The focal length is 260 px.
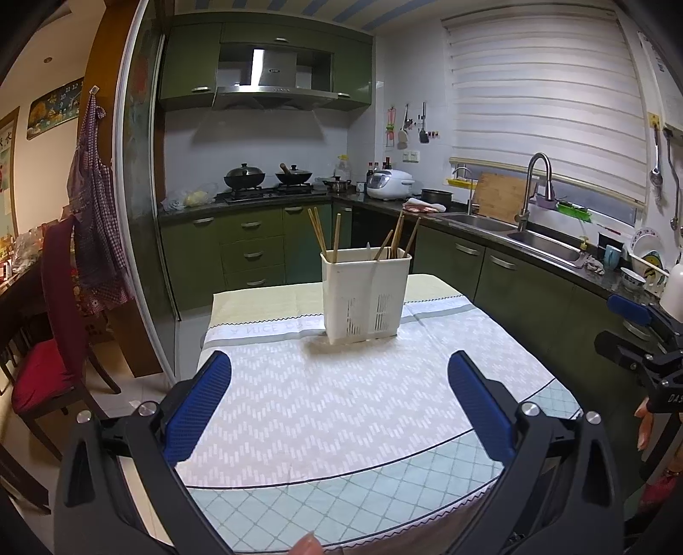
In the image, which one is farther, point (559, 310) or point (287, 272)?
point (287, 272)

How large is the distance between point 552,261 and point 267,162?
214.5cm

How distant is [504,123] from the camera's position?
3.747 ft

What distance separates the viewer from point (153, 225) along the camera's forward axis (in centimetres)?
131.4

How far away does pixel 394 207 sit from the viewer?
4.617ft

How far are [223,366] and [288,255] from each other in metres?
1.867

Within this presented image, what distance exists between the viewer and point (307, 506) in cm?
19.4

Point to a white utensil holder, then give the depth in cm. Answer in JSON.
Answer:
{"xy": [364, 295], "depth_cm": 41.9}

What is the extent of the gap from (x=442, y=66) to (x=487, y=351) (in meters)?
1.954

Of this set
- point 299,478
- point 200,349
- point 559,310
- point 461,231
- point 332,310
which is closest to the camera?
point 299,478

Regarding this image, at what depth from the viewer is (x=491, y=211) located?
1299 millimetres

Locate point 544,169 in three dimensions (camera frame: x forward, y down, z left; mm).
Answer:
(1020, -619, -1140)

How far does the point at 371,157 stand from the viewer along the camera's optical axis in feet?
6.841

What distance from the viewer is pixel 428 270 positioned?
1.237 meters

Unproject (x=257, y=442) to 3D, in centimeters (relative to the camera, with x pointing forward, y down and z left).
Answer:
(26.7, 19.7, 10.0)

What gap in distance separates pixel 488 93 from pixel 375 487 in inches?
75.71

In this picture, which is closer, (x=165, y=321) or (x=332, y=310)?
(x=332, y=310)

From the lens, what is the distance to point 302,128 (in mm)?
2074

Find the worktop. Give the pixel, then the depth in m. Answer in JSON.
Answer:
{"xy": [341, 410], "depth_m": 0.324}
